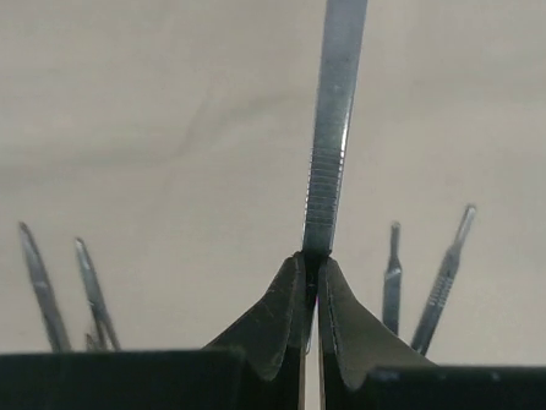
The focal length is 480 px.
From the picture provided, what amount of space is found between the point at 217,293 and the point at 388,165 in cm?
13.1

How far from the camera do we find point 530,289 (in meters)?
0.27

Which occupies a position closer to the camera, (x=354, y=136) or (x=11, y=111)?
(x=354, y=136)

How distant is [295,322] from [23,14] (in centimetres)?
22.7

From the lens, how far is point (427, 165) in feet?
0.81

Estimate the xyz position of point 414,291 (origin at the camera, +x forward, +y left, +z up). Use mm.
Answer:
(282, -85, -52)

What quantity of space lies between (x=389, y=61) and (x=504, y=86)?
58 millimetres

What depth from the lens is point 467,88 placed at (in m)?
0.23

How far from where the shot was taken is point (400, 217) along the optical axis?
0.862ft

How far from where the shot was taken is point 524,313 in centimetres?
27.8

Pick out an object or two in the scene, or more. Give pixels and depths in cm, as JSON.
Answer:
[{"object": "slim flat silver instrument", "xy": [338, 83], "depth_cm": 12.0}]

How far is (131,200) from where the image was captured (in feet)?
0.92

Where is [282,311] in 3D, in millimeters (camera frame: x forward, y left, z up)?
(100, -2, -22)

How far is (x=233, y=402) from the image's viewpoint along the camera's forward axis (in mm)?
38

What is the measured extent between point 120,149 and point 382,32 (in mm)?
150

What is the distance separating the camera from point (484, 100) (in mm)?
231

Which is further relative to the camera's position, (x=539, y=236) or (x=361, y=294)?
(x=361, y=294)
